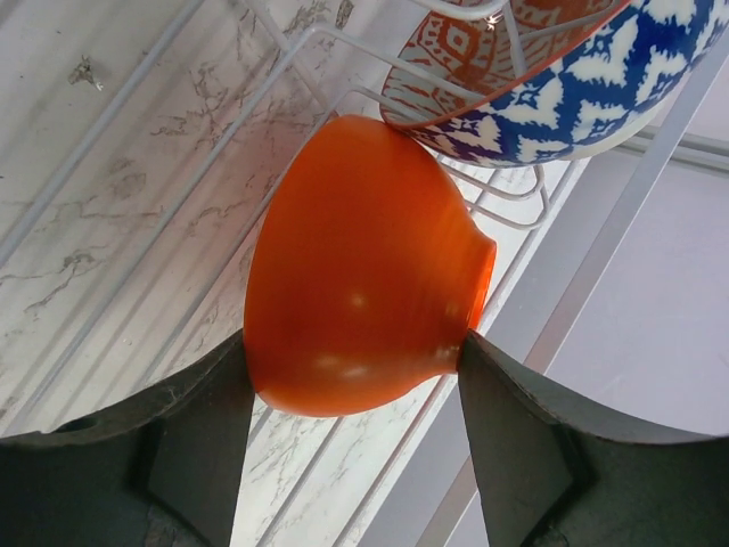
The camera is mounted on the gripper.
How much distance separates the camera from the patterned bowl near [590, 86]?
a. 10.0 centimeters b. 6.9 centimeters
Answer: a. 10.0 centimeters
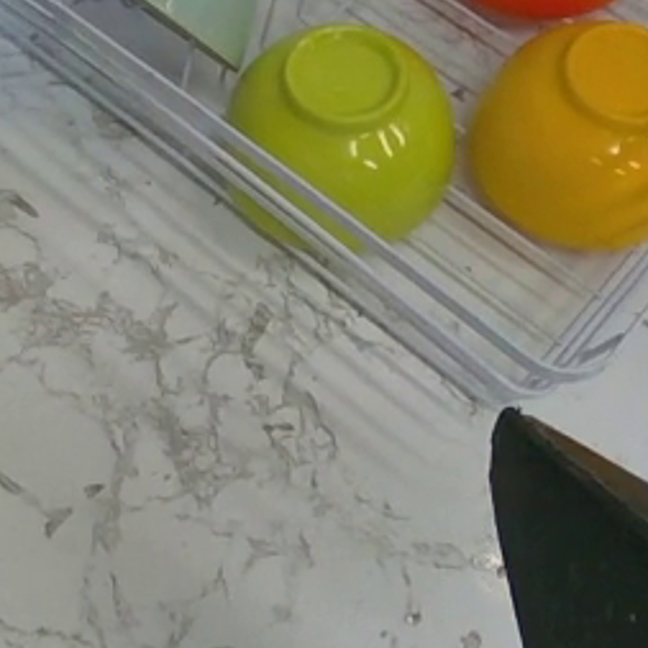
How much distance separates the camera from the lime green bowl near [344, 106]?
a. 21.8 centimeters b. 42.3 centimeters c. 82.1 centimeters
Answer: b. 42.3 centimeters
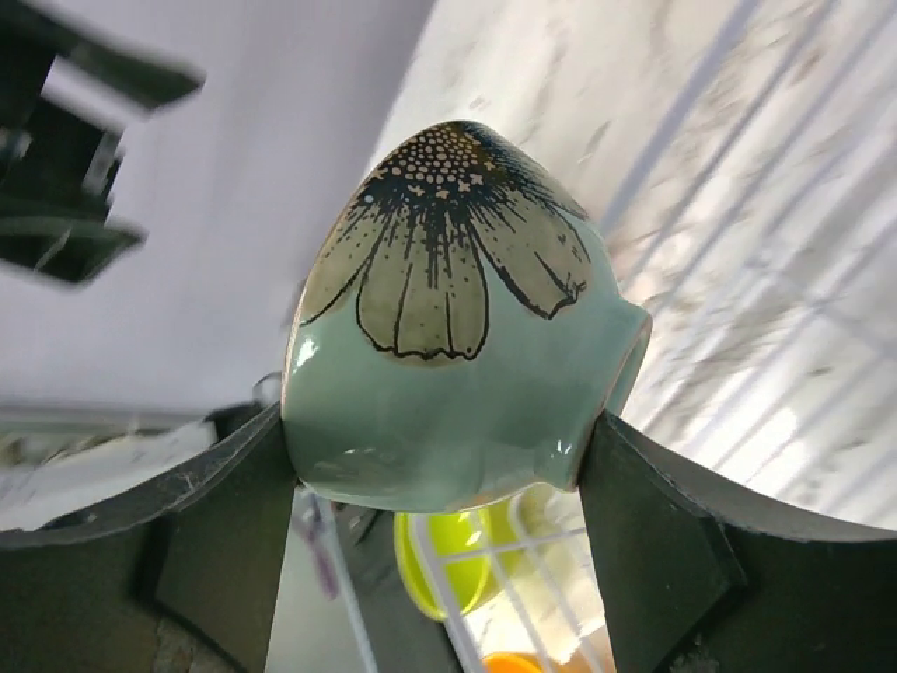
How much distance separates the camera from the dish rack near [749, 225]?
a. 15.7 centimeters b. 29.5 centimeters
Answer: b. 29.5 centimeters
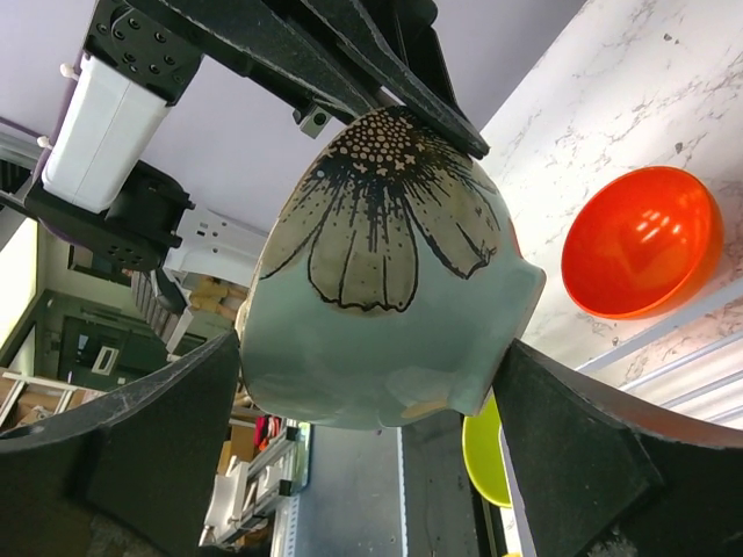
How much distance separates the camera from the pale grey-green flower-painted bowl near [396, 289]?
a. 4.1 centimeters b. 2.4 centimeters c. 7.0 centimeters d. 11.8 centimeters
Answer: d. 11.8 centimeters
